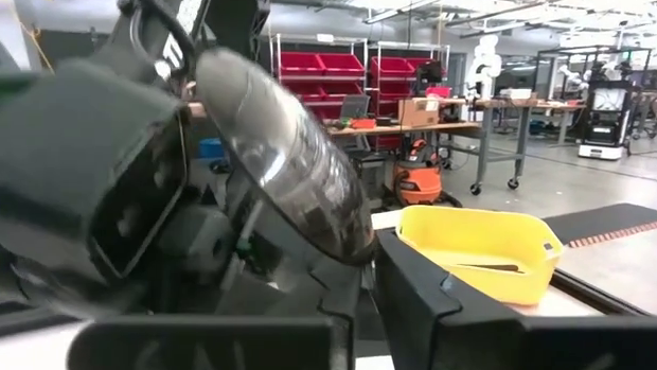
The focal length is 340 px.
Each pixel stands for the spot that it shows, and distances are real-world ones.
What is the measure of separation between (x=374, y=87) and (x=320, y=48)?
866 mm

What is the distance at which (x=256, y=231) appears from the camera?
5.15 inches

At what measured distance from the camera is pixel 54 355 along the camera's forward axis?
35.3 cm

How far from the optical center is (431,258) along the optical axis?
1.783 feet

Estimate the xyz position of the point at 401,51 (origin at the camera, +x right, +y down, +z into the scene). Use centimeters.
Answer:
(102.9, -189.3, 483.4)

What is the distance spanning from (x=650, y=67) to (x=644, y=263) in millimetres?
4057

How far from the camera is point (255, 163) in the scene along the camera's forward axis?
72 millimetres

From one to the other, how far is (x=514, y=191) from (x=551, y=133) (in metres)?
2.812

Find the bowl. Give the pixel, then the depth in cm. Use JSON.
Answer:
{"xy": [319, 197], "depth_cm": 8.0}

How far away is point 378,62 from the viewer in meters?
4.504

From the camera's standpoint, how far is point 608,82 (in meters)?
4.679

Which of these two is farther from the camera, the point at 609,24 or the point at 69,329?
the point at 609,24

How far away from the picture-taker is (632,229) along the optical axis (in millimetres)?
2652

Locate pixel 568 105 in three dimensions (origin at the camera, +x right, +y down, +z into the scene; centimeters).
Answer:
(325.3, -107.7, 455.7)

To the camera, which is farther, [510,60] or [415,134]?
[510,60]

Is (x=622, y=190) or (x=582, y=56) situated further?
(x=582, y=56)

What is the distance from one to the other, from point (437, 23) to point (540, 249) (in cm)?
531.1

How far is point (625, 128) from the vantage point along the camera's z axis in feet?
15.178
